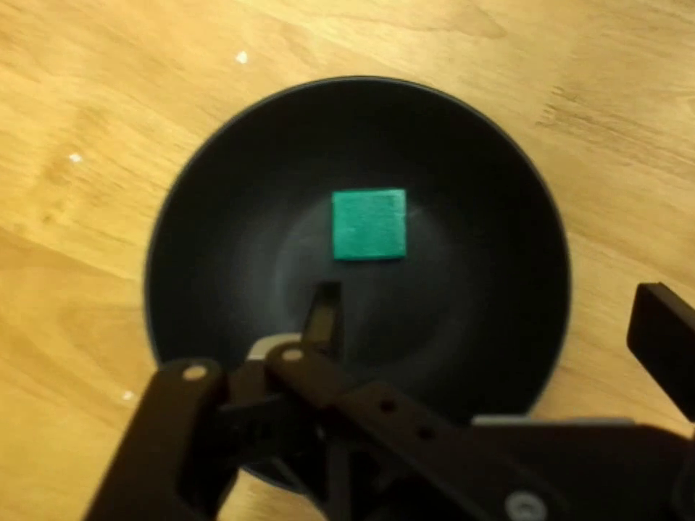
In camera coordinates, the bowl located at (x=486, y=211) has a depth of 10 in.
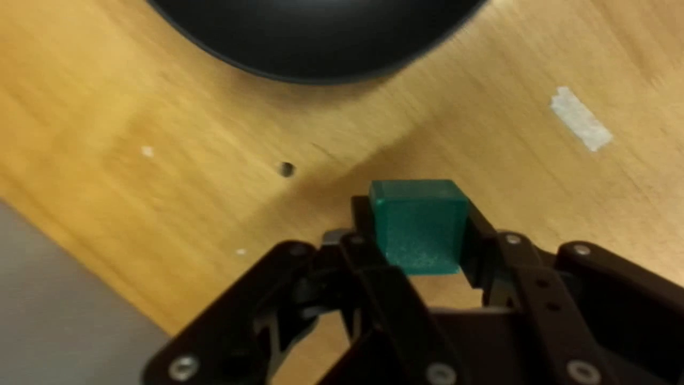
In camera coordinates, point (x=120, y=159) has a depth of 10 in.
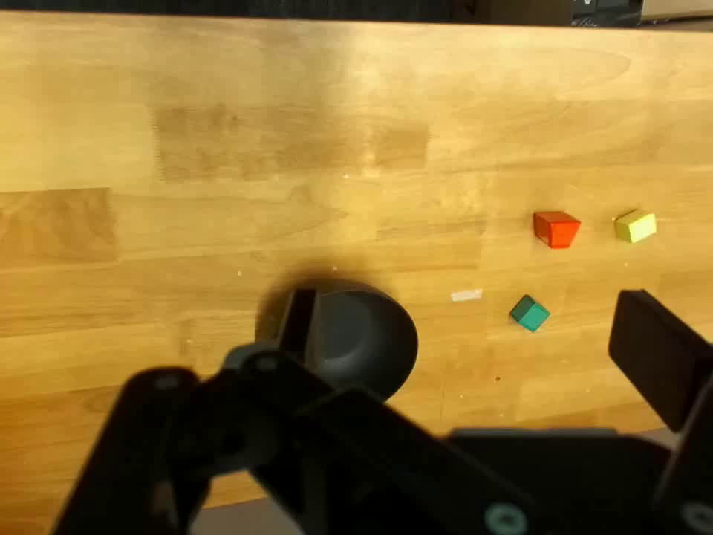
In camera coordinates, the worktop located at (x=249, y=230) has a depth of 23 in.
